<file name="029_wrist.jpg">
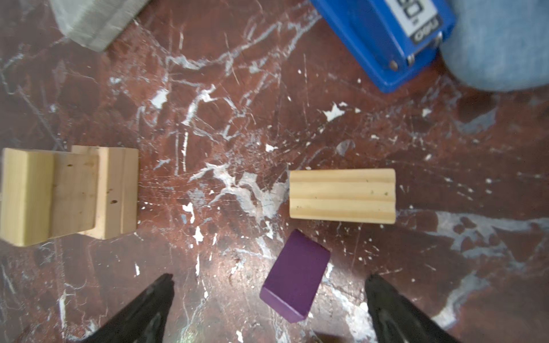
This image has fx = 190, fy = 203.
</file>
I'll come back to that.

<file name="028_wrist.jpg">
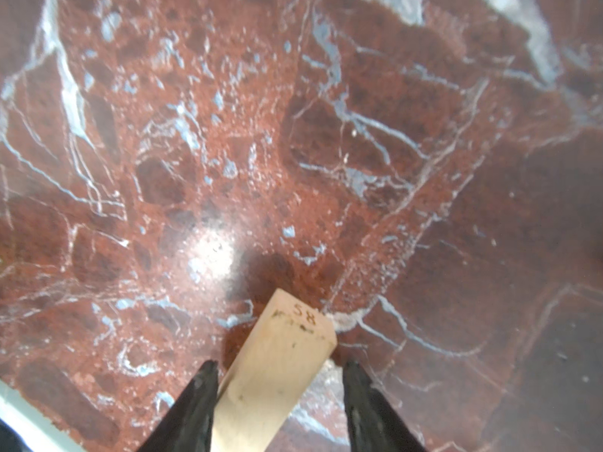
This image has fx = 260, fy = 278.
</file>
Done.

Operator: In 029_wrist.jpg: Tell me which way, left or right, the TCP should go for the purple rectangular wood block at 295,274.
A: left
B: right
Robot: B
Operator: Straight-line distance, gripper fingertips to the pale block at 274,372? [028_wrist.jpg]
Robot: 0.015 meters
